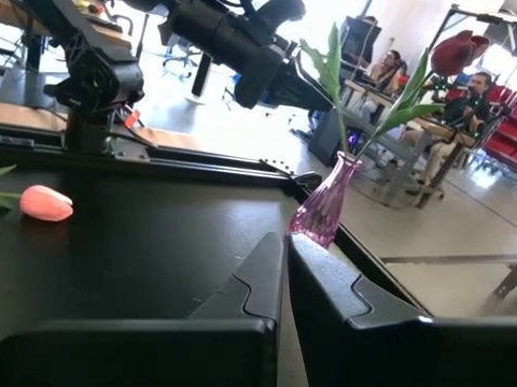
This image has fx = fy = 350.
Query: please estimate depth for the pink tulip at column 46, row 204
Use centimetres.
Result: 35.6 centimetres.
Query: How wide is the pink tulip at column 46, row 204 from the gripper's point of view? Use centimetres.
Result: 3.2 centimetres.
